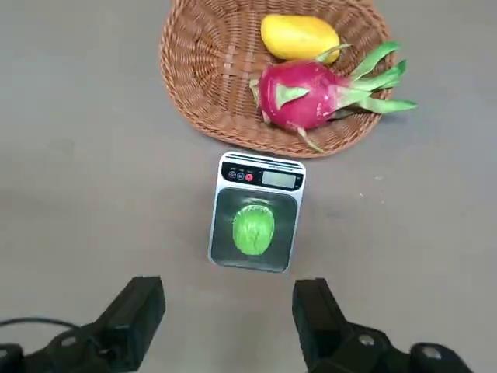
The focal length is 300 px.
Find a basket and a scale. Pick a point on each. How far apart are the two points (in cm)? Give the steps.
Basket: pixel (213, 50), depth ≈ 48.8 cm
Scale: pixel (258, 200), depth ≈ 51.6 cm
Gap in the image plane ≈ 25.6 cm
Depth gap = 51.6 - 48.8 = 2.8 cm
Distance = √(gap in the image plane² + depth gap²) = √(25.6² + 2.8²) = 25.8 cm
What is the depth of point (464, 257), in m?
0.549
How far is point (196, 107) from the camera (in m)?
0.475
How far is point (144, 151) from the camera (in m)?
0.526
